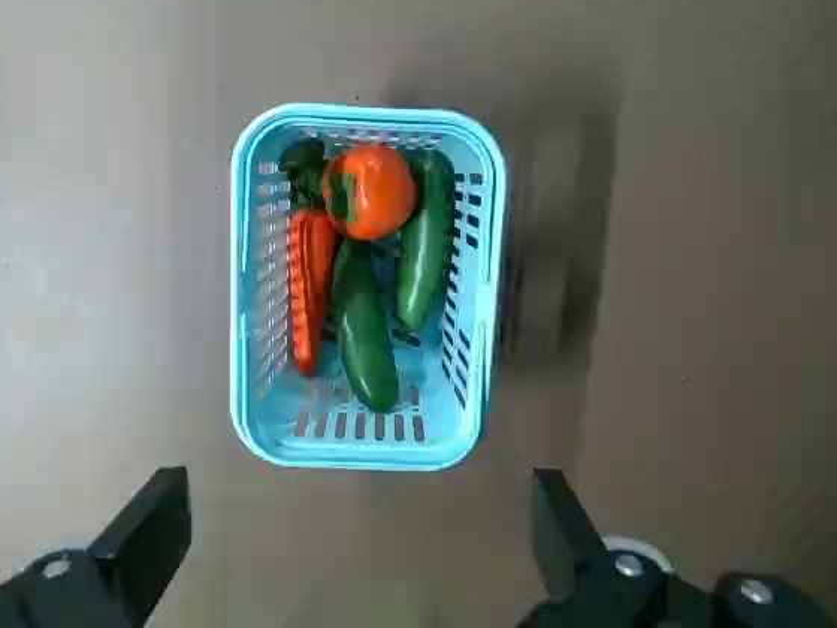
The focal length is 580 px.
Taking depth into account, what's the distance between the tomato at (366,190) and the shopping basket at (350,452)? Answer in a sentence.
A straight line from the tomato at (366,190) to the shopping basket at (350,452) would be 212 millimeters long.
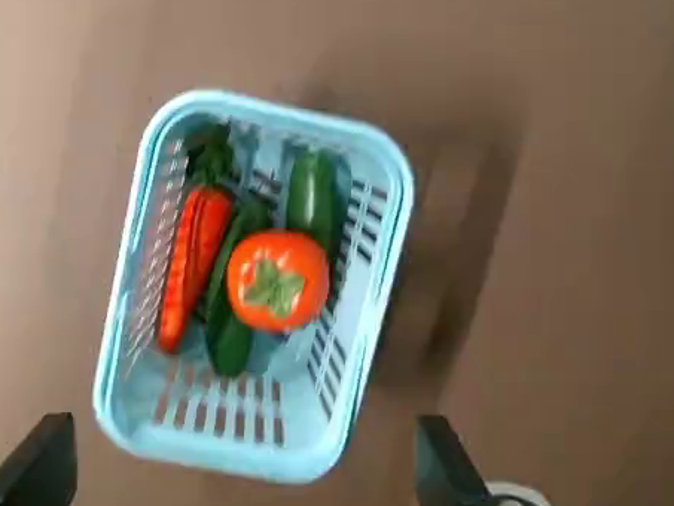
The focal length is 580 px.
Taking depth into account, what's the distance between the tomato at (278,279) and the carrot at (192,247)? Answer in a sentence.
A straight line from the tomato at (278,279) to the carrot at (192,247) would be 93 millimeters long.
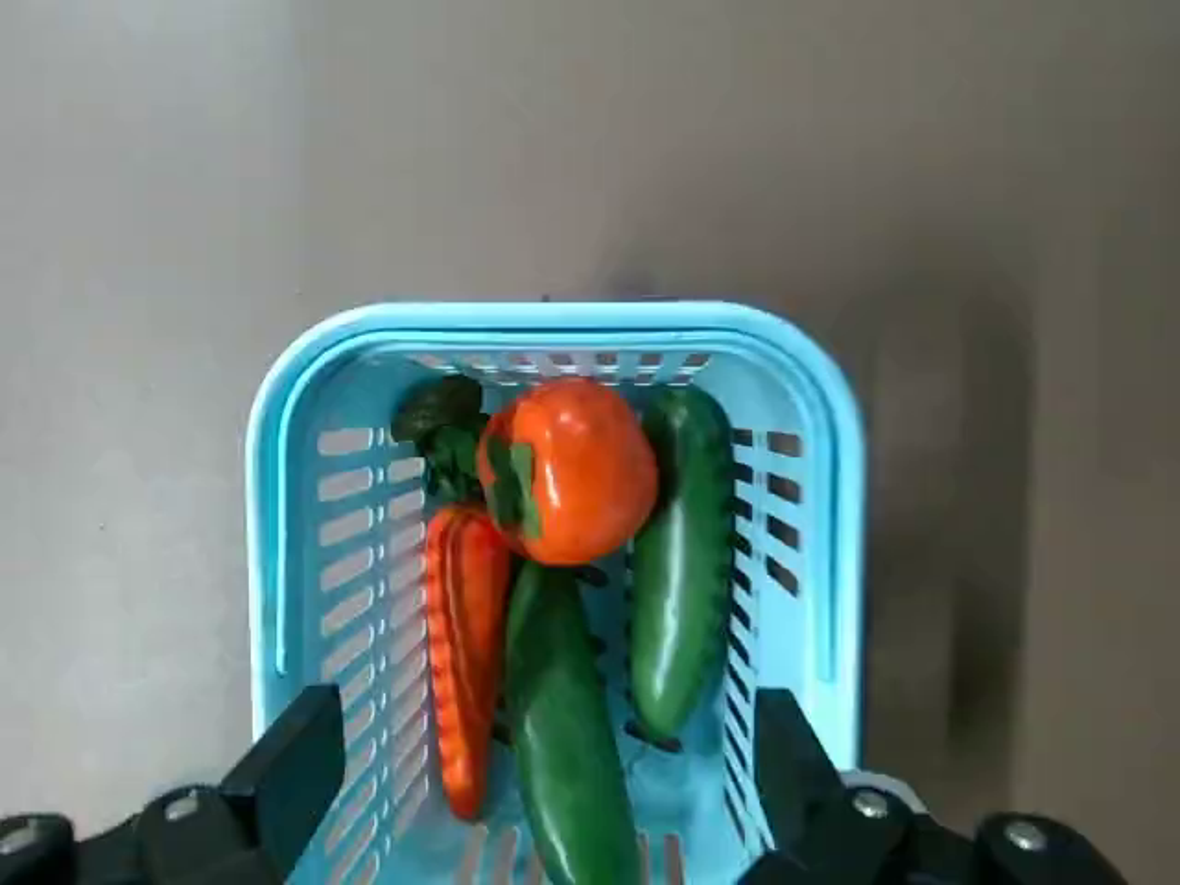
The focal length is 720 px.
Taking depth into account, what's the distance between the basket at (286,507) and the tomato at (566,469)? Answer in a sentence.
A straight line from the basket at (286,507) to the tomato at (566,469) would be 110 millimeters long.
